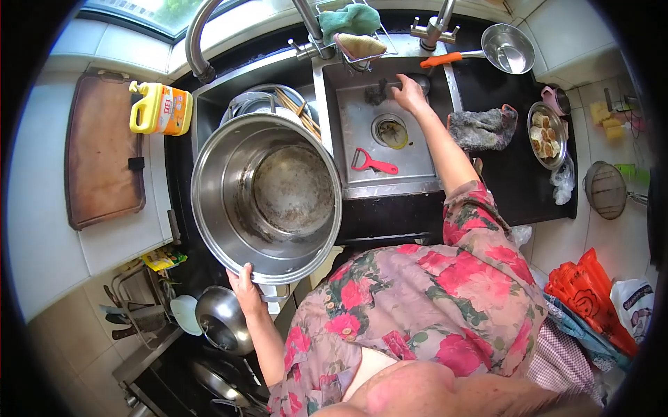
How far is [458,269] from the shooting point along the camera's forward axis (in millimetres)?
208

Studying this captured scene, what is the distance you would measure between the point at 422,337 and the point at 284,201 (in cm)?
43.7

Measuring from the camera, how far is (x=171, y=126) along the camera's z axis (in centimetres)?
43.4

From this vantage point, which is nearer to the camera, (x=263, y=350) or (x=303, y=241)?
(x=263, y=350)

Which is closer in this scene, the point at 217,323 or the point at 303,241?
the point at 303,241

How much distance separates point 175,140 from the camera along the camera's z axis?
524 millimetres

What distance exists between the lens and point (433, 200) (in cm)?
47.0

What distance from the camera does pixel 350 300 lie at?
0.30 m

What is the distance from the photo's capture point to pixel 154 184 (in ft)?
1.56

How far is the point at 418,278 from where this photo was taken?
0.748 ft

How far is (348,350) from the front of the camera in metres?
0.23

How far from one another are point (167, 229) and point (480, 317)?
30.57 inches

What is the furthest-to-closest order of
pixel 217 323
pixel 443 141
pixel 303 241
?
pixel 217 323
pixel 303 241
pixel 443 141

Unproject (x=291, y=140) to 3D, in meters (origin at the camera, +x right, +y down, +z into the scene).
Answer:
(-0.106, -0.177, 0.465)

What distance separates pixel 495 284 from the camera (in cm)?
15.9

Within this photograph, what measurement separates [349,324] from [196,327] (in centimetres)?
76.2

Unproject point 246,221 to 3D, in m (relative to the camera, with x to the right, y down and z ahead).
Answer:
(-0.225, 0.011, 0.499)

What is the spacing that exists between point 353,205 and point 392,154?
0.25 meters

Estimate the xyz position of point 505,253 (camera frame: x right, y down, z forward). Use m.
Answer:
(0.187, 0.040, 0.181)

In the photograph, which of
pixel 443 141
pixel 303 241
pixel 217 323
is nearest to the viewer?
pixel 443 141

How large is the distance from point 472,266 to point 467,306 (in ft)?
0.16

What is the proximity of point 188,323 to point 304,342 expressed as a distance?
0.72 metres
